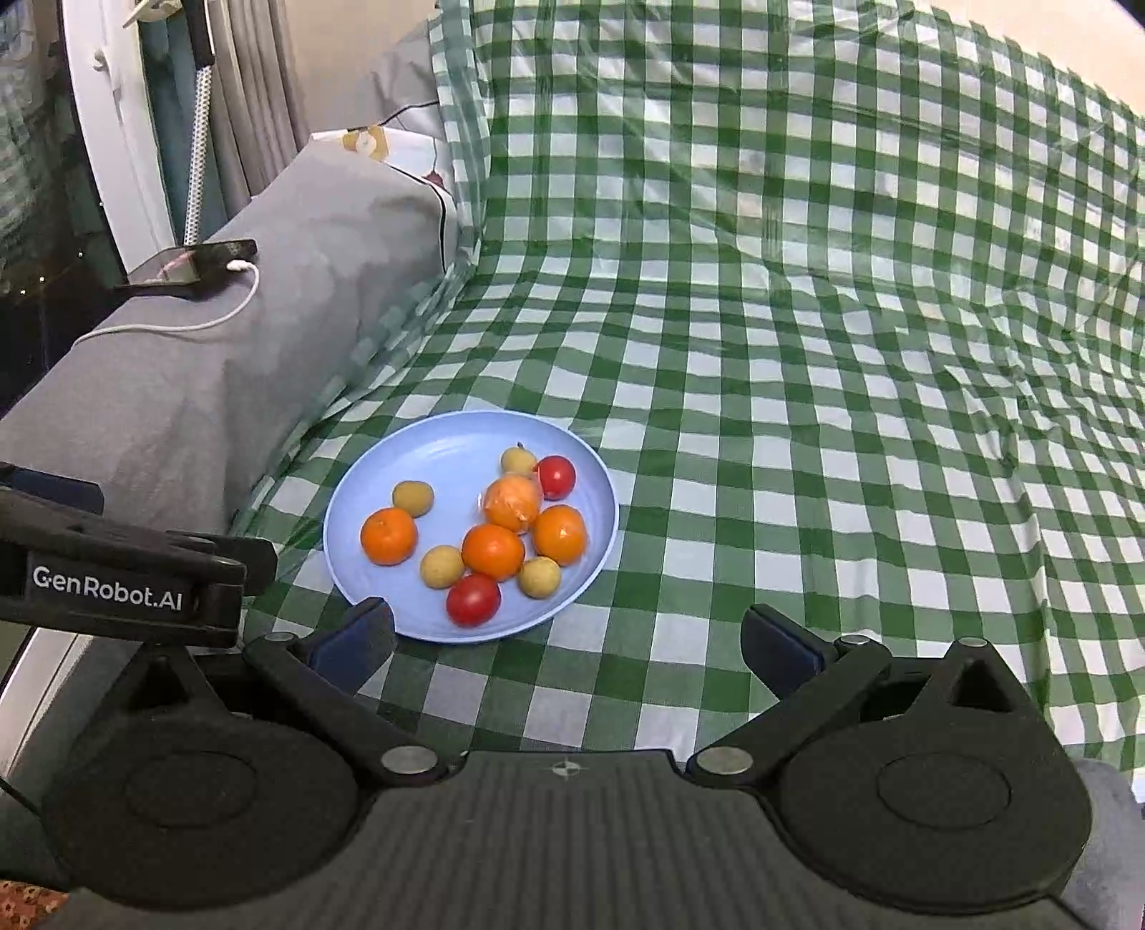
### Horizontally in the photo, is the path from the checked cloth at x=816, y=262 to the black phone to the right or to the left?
left

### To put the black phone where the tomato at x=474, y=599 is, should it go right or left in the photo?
right

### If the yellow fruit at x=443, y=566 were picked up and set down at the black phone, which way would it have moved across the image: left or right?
left

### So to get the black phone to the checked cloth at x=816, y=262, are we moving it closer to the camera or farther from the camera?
farther

